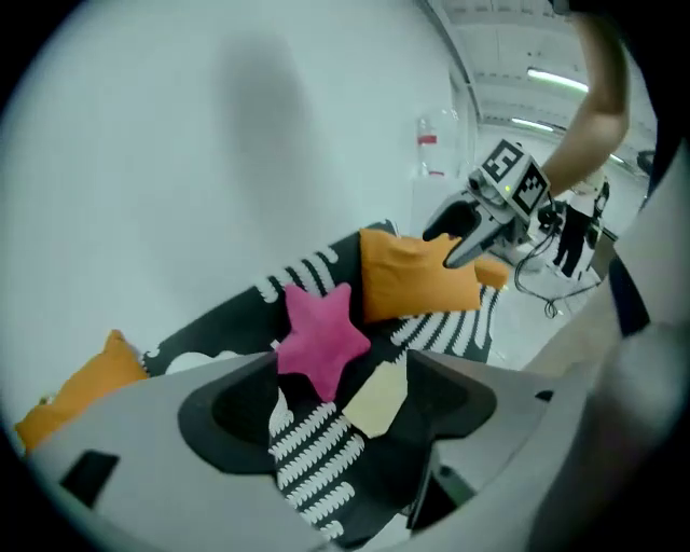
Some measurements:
Q: Determine whether the shorts at pixel column 377, row 400 is positioned at a distance of less than 190 mm from the camera.
A: No
Q: Would you say pixel column 316, row 266 or pixel column 285, row 353 is farther from the camera?
A: Pixel column 316, row 266
Q: How far does the camera sit from pixel column 305, row 124?
A: 405 mm
